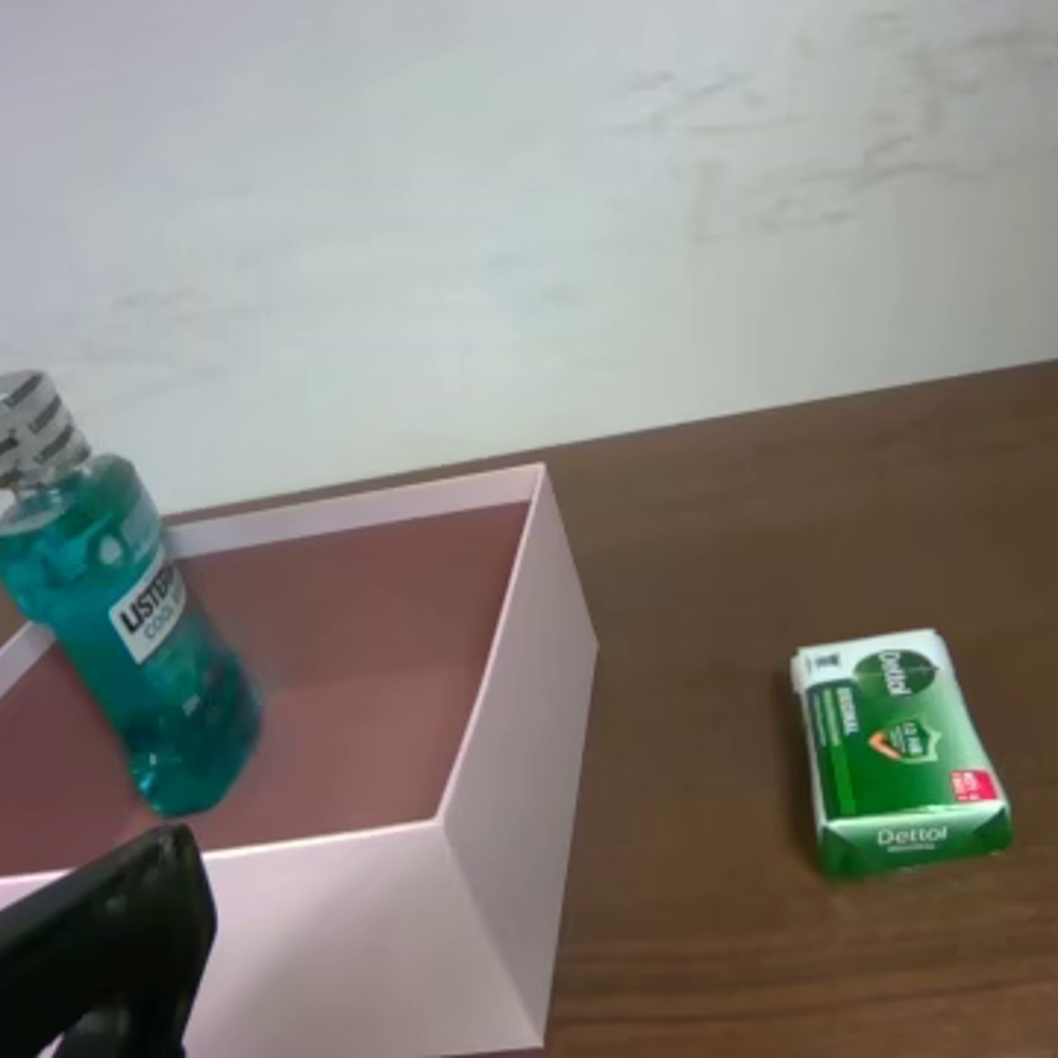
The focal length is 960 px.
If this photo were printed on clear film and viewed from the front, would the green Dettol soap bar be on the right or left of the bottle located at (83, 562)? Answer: right
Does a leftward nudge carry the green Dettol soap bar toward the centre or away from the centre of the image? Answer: toward the centre
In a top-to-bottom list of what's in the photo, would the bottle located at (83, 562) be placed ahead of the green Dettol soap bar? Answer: yes
